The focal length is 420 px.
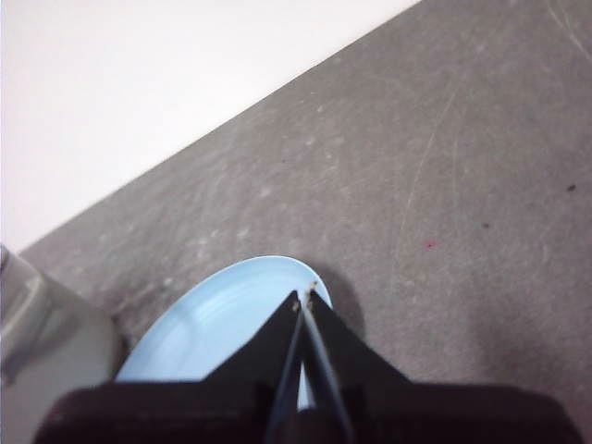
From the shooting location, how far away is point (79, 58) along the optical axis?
72.6cm

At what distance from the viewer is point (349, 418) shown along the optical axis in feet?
0.224

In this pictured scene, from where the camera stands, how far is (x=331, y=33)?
2.287 feet

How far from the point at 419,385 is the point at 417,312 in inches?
8.00

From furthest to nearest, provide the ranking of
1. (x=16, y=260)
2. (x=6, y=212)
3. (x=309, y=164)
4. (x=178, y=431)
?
(x=6, y=212) > (x=309, y=164) > (x=16, y=260) > (x=178, y=431)

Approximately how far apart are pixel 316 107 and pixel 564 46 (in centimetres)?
30.0

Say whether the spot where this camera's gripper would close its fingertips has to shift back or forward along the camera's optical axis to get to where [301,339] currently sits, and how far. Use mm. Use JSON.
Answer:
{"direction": "back", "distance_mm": 27}

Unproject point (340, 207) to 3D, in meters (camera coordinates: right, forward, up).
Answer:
(0.034, 0.372, 0.012)

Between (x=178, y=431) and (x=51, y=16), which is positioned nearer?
(x=178, y=431)

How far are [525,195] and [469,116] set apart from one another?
11.9cm

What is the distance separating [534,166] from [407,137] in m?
0.133

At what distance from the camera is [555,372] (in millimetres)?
188

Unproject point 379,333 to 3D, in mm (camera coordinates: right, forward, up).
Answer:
(47, 255, -69)

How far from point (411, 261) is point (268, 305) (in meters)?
0.115

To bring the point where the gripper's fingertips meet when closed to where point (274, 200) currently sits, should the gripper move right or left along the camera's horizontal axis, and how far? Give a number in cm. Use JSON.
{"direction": "left", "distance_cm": 3.2}

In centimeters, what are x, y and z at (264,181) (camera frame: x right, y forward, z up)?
(-4.7, 50.2, 4.7)

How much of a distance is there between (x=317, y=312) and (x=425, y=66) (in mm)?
436

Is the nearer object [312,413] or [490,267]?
[312,413]

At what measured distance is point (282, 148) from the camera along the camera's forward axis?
54.3 centimetres

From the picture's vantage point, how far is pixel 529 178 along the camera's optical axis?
10.80 inches

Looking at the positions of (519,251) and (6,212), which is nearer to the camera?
(519,251)

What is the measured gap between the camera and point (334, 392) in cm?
7.8

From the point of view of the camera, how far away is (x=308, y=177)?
447 millimetres

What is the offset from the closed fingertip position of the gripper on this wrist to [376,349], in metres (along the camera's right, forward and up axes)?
(0.043, 0.115, -0.051)

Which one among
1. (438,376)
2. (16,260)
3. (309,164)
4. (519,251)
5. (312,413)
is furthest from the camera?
(309,164)

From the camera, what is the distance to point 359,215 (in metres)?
0.350

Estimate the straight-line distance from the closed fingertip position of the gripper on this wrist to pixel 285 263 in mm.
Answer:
185
